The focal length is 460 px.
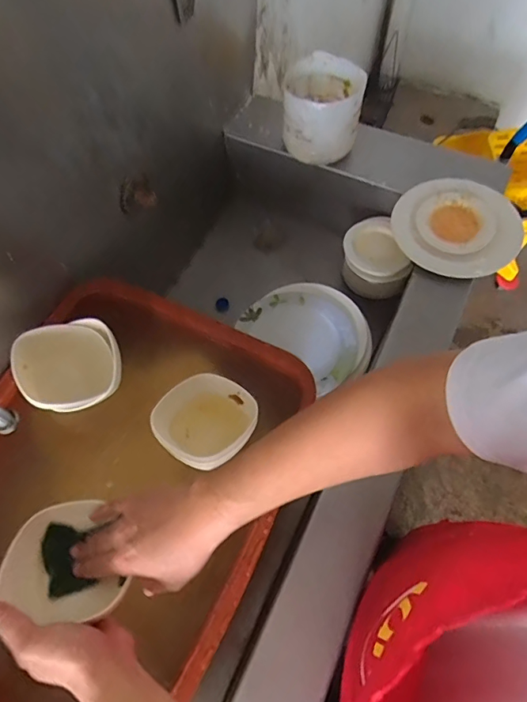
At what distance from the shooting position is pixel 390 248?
0.969m

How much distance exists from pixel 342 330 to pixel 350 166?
1.261 feet

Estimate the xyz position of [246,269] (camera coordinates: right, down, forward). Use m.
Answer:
(-0.040, -0.192, 1.090)

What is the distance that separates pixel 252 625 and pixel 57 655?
487 mm

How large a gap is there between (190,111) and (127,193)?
0.826ft

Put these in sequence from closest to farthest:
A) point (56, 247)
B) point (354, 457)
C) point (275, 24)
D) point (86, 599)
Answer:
point (354, 457), point (86, 599), point (56, 247), point (275, 24)

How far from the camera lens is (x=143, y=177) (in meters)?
0.837

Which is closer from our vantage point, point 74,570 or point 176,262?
point 74,570

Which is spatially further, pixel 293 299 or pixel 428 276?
pixel 293 299

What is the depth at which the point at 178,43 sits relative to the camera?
778mm

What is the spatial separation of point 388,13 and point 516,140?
4.080 ft

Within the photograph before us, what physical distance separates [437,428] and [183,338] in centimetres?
48.0

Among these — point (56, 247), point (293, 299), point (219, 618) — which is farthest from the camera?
point (293, 299)

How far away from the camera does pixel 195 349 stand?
30.04 inches

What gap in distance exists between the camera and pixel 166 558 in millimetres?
452

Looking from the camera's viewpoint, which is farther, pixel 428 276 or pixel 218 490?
pixel 428 276

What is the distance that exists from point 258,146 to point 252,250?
23.3 centimetres

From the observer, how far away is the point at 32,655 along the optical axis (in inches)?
16.02

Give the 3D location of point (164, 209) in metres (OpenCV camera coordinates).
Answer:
(-0.216, -0.309, 1.006)

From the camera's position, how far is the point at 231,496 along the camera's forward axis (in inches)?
16.73

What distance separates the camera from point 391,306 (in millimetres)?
1028

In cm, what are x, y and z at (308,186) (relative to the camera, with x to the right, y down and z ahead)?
(10.3, -37.7, 105.4)

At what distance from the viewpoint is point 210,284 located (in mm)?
1075
